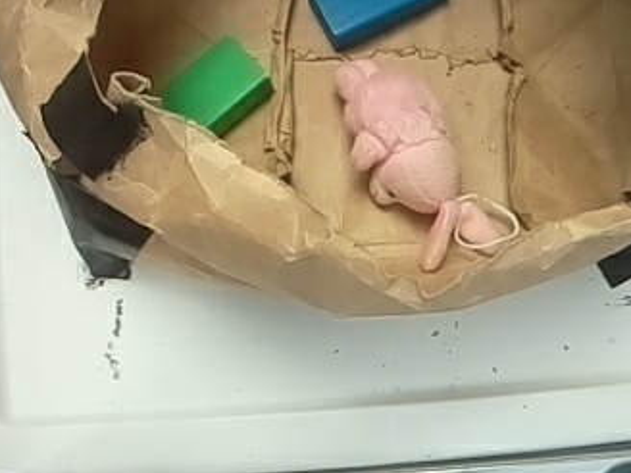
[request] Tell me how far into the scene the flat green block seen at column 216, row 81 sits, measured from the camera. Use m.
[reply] 0.292
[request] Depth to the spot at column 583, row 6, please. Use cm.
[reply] 30.6
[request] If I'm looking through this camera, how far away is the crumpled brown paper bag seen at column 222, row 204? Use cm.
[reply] 17.8
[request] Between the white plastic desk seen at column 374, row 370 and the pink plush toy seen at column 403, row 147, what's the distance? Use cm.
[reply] 9.8
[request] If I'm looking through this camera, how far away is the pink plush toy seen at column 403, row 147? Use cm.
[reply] 27.1
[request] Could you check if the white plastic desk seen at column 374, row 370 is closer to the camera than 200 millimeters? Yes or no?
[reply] no
